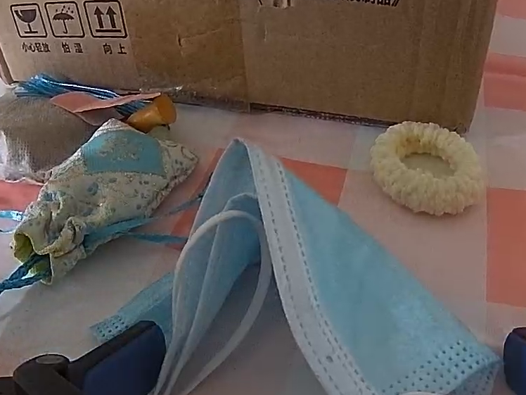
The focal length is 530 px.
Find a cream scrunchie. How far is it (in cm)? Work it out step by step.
Location: (422, 191)
Edges: (374, 142), (481, 195)
Span in pixels = sqrt((481 - 374)**2 + (195 - 142)**2) = 119 px
Actual span ~ 4.6 cm
Distance from the camera = focal length * actual span / span in pixels = 530 * 4.6 / 119 = 20.5 cm
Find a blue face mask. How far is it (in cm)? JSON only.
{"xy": [375, 337], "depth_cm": 11.3}
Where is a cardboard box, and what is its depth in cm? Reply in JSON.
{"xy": [367, 13], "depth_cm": 18.7}
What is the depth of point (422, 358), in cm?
11.3
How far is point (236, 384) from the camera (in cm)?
14.3
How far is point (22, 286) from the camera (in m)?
0.154
